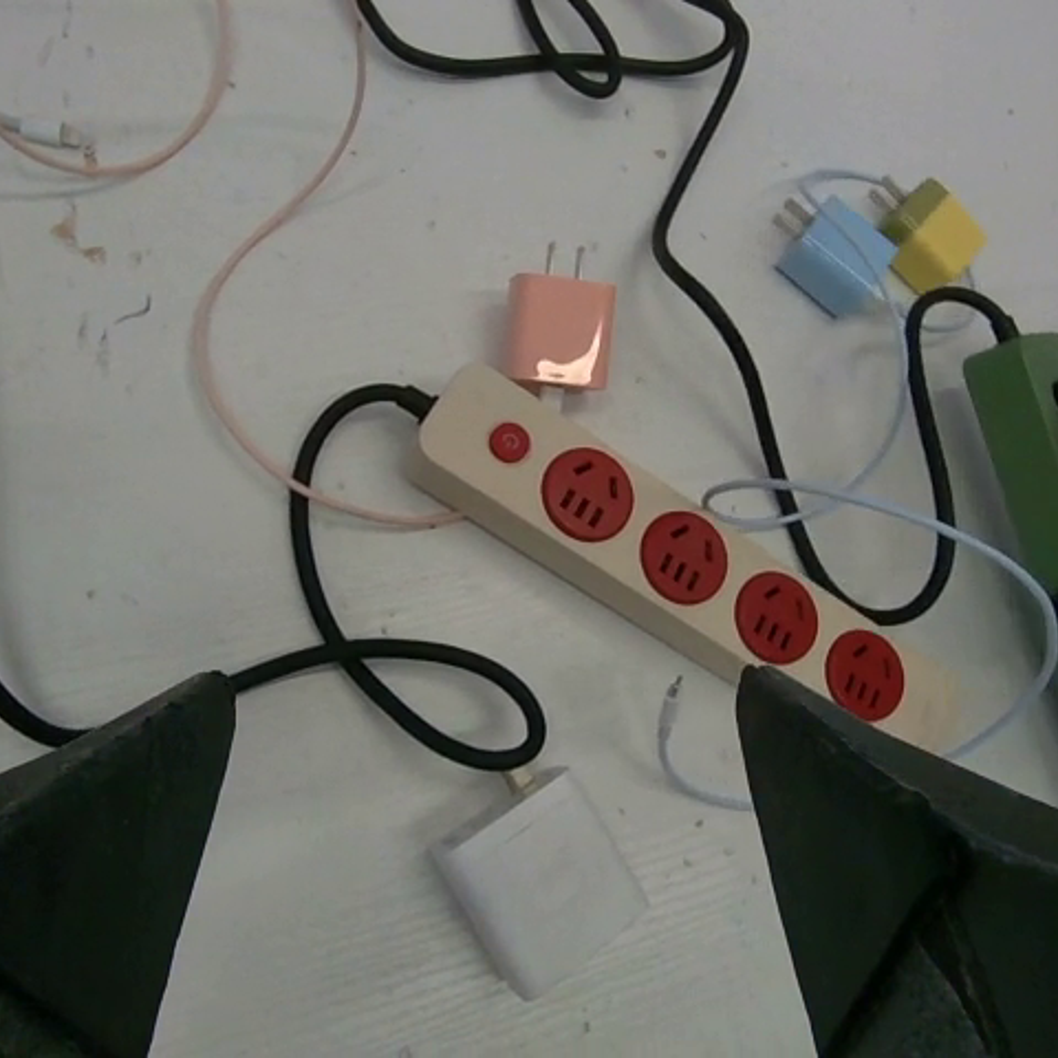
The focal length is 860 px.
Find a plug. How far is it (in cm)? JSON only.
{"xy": [543, 882], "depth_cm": 28.5}
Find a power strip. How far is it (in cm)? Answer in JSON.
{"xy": [499, 457], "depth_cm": 31.5}
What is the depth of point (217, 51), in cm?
36.2
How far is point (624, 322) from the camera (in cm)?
38.8
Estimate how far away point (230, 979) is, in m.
0.278
